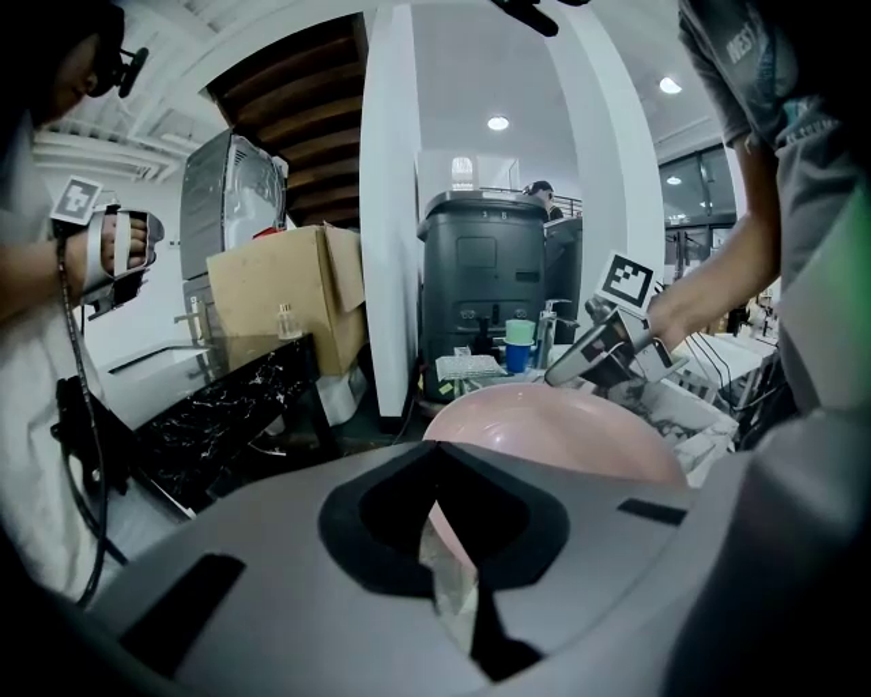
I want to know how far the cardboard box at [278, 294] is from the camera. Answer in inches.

20.9 in

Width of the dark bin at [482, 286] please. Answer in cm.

51.2 cm

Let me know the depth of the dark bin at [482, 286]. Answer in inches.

31.6 in

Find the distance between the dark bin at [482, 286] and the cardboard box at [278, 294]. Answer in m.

0.727 m

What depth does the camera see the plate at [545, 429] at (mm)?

242 mm

